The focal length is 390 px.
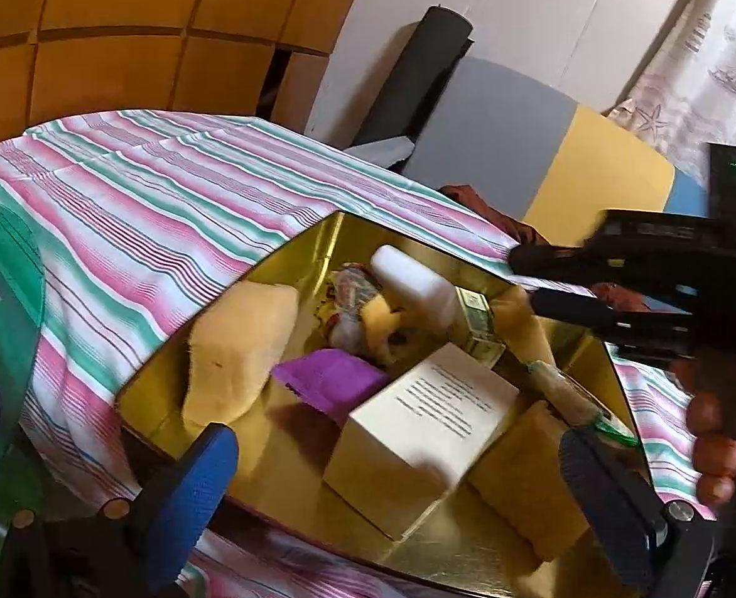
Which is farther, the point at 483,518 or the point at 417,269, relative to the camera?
the point at 417,269

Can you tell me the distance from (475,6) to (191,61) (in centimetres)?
96.4

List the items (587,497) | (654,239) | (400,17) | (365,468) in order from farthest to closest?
(400,17)
(365,468)
(654,239)
(587,497)

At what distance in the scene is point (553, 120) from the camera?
941 mm

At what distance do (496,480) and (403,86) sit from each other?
1199 mm

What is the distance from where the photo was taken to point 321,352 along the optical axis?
21.0 centimetres

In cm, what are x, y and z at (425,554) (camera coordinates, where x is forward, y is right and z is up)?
(16.2, 2.7, -12.8)

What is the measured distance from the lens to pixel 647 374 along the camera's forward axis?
0.403 metres

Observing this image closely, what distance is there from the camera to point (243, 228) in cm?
36.2

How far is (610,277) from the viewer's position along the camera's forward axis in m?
0.153

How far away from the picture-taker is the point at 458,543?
0.558 ft

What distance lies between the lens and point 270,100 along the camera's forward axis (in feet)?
3.565

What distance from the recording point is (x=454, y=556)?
0.535 feet

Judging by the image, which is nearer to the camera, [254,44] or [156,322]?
[156,322]

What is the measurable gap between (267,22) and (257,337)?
1.062 metres

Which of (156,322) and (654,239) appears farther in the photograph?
(156,322)

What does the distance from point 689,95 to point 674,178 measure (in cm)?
36.3

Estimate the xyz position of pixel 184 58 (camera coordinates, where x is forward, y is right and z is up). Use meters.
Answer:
(0.685, -0.430, 0.548)

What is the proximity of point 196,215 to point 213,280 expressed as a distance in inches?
4.12

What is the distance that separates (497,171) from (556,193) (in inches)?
7.17

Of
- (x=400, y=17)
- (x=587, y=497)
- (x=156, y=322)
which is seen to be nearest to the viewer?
(x=587, y=497)

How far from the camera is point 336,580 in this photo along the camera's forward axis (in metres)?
0.130

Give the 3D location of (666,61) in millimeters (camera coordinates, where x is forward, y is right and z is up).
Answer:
(820, 984, 829)
